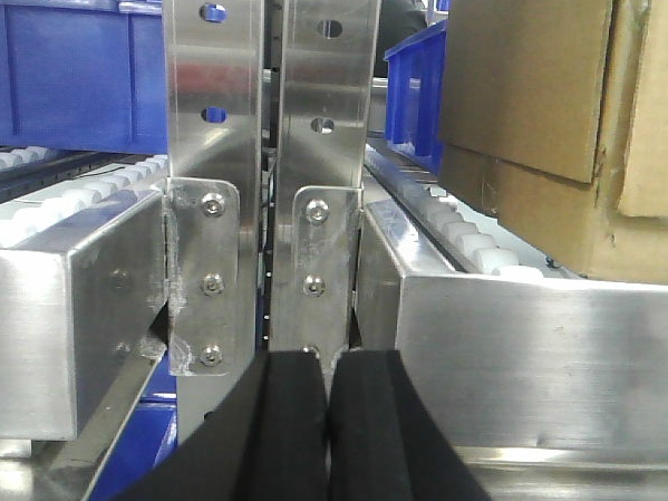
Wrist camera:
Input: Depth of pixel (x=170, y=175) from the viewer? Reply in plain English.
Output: Estimated at 300 mm.
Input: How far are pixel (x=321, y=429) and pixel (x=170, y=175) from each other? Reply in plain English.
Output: About 240 mm.
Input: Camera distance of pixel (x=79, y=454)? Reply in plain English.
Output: Pixel (x=79, y=454) sits about 248 mm away.
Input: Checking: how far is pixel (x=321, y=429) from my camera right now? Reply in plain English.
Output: I'd say 88 mm.
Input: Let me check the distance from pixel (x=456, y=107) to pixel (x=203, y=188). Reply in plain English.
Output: I get 310 mm.
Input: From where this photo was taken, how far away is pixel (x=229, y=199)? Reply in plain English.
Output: Close to 308 mm.
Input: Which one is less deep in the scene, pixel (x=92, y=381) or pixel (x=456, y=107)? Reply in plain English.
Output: Pretty sure it's pixel (x=92, y=381).
